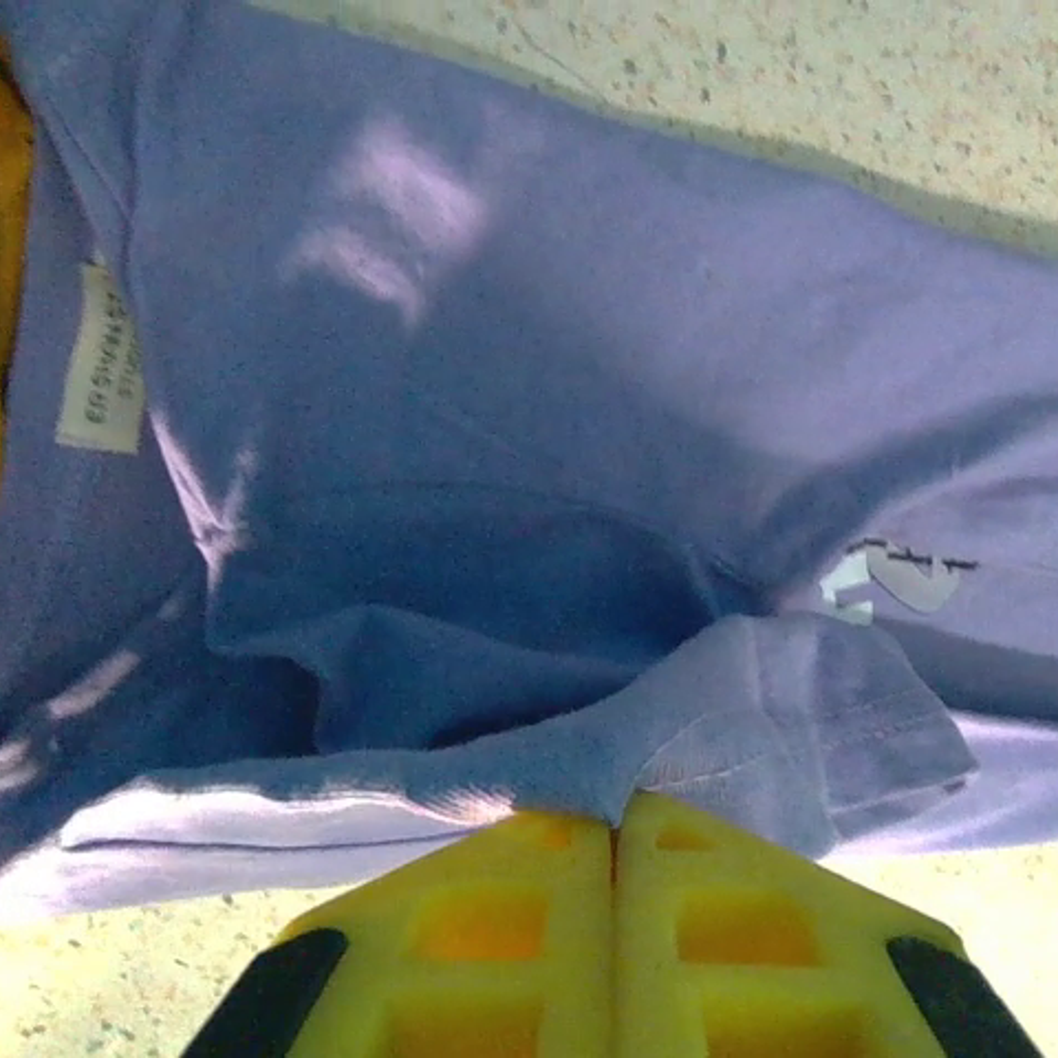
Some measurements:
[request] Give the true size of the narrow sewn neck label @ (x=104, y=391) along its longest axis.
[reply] 1.3 in
